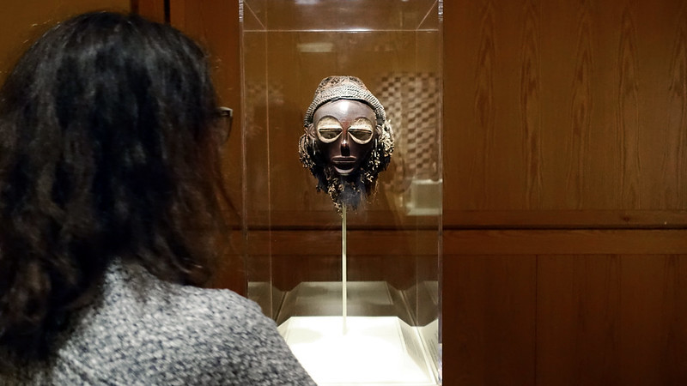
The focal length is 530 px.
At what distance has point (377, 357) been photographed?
167 cm

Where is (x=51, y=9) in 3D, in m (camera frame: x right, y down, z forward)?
(-0.97, -0.61, 1.77)

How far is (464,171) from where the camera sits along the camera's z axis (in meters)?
2.12

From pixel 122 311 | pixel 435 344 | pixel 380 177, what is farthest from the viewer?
pixel 380 177

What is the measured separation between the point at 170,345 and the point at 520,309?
185 centimetres

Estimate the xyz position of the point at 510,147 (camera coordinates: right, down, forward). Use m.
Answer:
(0.66, -0.18, 2.10)

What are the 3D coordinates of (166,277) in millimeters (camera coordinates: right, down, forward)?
(-218, 104, 655)

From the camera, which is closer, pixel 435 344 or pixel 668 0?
pixel 435 344

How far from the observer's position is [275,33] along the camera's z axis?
2010mm

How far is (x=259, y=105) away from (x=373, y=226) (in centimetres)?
65

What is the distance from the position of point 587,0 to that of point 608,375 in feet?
4.97

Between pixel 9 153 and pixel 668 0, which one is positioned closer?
pixel 9 153

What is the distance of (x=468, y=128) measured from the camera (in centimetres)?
211

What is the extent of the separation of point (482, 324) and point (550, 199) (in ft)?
1.90

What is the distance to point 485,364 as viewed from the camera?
86.9 inches

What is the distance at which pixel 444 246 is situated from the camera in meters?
2.13

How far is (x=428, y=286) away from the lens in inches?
72.6

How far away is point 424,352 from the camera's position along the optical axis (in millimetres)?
1721

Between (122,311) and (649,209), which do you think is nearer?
(122,311)

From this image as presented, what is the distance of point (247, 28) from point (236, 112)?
28 cm

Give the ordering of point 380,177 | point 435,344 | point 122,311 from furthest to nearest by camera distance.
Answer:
point 380,177 → point 435,344 → point 122,311

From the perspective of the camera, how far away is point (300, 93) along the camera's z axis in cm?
202

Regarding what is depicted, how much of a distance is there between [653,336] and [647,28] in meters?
1.24
